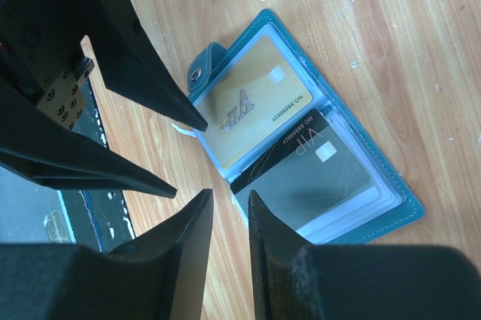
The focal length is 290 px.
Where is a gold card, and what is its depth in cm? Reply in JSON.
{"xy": [260, 93], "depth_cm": 19.1}
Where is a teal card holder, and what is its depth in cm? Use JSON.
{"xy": [381, 216], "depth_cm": 16.4}
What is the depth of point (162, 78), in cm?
17.2
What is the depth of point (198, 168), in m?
0.24
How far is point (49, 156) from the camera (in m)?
0.12
